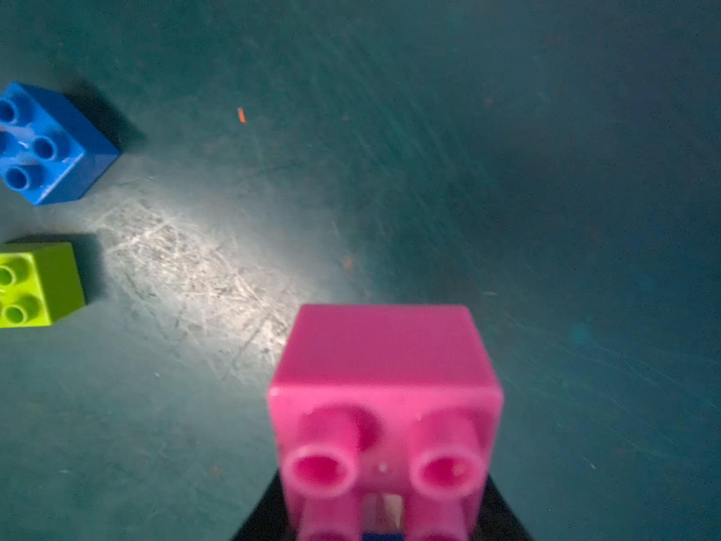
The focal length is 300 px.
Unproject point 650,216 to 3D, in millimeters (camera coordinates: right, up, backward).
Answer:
(158, 28, -158)

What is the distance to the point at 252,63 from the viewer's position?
0.132m

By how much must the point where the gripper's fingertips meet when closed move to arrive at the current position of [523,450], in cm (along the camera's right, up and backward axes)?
(9.7, -5.9, -9.8)

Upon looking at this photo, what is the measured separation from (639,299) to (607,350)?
0.108ft

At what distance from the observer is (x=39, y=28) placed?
125 millimetres

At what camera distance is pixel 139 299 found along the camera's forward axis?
0.155 m

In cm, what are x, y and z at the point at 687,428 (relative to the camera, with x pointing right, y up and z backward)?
(22.1, -10.0, -19.7)

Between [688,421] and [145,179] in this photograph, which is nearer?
[145,179]

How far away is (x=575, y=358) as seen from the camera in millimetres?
179

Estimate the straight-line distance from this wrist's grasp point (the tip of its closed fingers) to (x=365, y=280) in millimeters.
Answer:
78

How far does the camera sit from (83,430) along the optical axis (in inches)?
6.79

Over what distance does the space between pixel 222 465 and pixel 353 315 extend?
16.8cm

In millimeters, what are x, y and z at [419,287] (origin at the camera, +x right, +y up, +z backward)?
(32, -8, -162)

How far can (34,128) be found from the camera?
0.118m

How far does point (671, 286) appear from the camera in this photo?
0.170 m

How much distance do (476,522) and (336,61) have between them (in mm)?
155

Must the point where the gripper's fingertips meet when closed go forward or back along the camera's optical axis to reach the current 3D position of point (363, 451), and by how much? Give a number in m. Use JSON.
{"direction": "back", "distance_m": 0.035}

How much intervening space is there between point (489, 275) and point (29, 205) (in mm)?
223

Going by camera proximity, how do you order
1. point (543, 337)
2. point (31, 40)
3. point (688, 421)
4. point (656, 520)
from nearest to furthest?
point (31, 40) → point (543, 337) → point (688, 421) → point (656, 520)

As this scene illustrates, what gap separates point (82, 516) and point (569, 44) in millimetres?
353

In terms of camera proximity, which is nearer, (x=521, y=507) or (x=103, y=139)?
(x=103, y=139)

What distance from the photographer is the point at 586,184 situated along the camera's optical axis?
0.500 ft

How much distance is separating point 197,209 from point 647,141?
227 mm

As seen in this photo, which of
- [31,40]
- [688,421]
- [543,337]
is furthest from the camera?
[688,421]

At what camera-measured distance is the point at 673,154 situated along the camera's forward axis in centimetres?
15.1

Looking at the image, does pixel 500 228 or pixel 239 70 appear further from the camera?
pixel 500 228

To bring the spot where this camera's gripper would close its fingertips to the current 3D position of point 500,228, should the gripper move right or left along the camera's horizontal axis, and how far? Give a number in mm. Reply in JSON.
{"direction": "right", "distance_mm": 65}
